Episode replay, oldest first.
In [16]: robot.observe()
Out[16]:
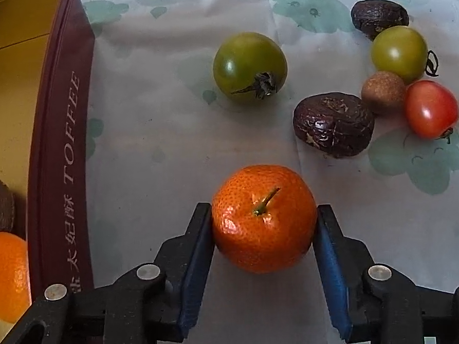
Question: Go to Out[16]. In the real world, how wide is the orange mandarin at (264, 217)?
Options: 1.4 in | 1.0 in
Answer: 1.4 in

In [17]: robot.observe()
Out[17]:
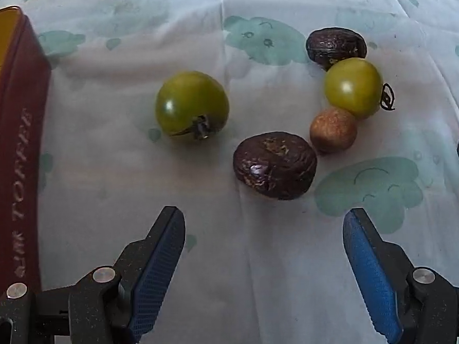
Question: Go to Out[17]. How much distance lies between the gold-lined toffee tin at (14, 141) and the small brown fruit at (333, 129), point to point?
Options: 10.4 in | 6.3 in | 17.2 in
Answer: 6.3 in

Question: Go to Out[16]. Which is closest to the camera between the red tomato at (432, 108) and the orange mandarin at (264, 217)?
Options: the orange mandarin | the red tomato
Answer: the orange mandarin

